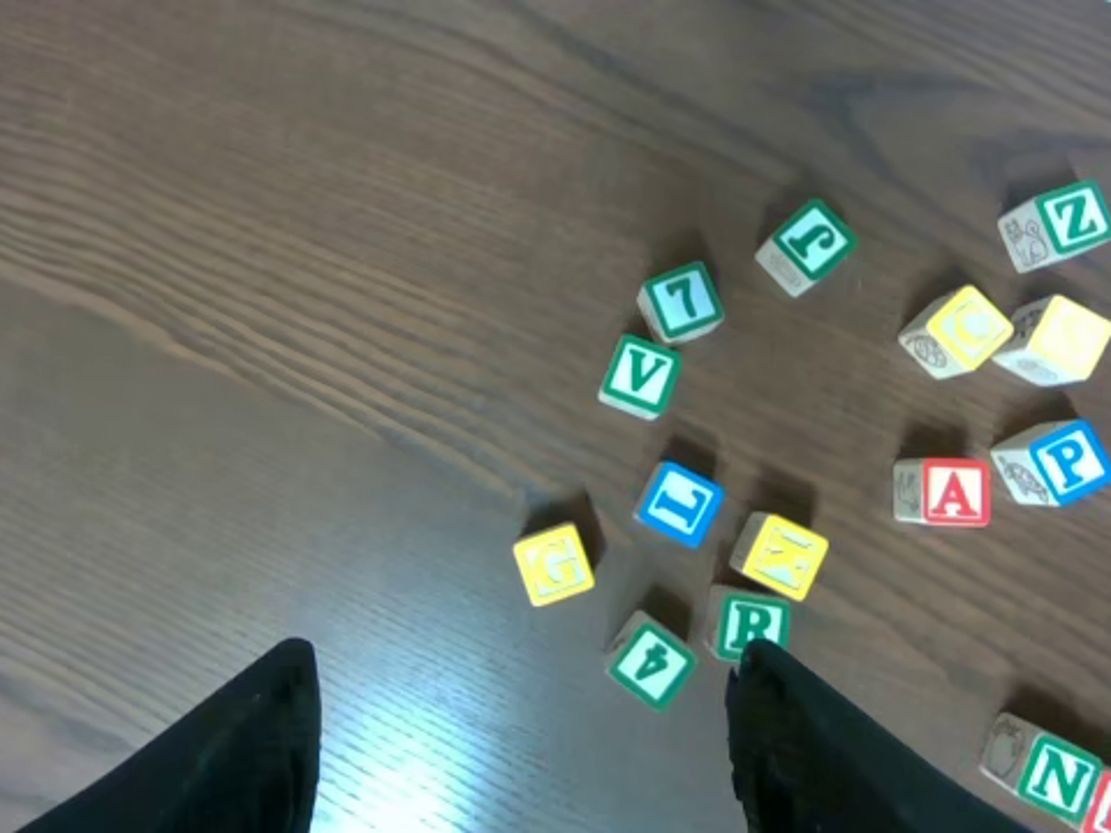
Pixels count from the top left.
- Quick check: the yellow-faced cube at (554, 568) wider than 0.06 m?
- no
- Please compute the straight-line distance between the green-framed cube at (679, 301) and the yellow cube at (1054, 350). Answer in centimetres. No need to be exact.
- About 17 cm apart.
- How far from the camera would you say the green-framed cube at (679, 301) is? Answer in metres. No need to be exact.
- Its depth is about 0.35 m.
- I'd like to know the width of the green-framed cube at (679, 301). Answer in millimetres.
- That'd be about 34 mm.
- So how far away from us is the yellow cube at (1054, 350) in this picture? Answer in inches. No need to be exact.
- I'd say 13 in.
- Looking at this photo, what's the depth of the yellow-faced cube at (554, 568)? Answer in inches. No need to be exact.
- Roughly 13 in from the viewpoint.
